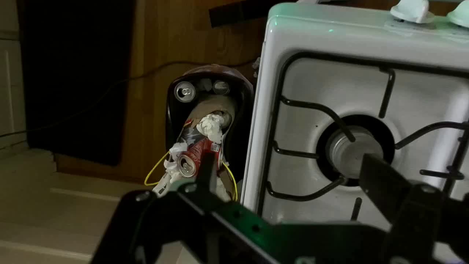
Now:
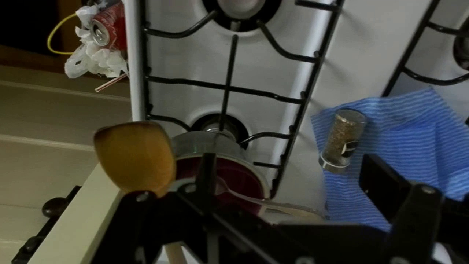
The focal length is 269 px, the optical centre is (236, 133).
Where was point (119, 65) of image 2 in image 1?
hidden
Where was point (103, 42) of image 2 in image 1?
[189, 173]
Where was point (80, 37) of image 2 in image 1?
[166, 168]
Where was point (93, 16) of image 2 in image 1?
[182, 152]
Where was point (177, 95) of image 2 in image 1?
hidden
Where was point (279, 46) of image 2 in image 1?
hidden
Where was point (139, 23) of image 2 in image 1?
[260, 183]
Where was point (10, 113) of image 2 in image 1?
[69, 224]
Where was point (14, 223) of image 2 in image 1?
out of view
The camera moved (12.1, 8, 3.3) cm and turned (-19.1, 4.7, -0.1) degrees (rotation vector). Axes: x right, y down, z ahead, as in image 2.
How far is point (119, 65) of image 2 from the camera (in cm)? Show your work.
Match in image 1: hidden, so can't triangulate
Depth ≈ 60.9 cm
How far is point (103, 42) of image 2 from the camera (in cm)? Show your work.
Match in image 1: (189, 173)
Lens distortion: small
With the camera's turn undone = (189, 173) rotated by (19.1, -4.7, 0.1) degrees = (165, 82)
Shift in x = 165 − 103 = 62 px
Pixels from centre = 165 − 236 = -71 px
Depth = (focal length × move right − pixels from centre × move ahead) / shift = (269 × 12.1 − (-71) × 3.3) / 62 = (3254.9 − (-234.3)) / 62 = 3489.2 / 62 = 56.3 cm
